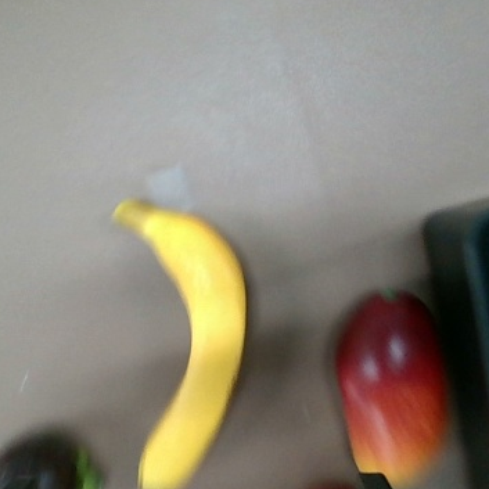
Q1. What's the approach distance from the fingertips to the banana at [197, 348] in inches?
A1. 6.2 in

Q2. If the end effector should aim straight at the banana at [197, 348], what in-plane move is needed in inches?
A2. left: 0.5 in; up: 0.4 in

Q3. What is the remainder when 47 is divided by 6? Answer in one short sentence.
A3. The remainder is 5.

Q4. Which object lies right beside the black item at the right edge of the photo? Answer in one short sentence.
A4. A red and yellow mango-like fruit lies beside it.

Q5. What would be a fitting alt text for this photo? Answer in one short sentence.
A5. A slightly blurry view of a yellow banana and a red and yellow fruit on a plain surface.

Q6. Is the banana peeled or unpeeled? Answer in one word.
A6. Unpeeled

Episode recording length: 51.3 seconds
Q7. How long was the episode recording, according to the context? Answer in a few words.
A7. 51.3 seconds

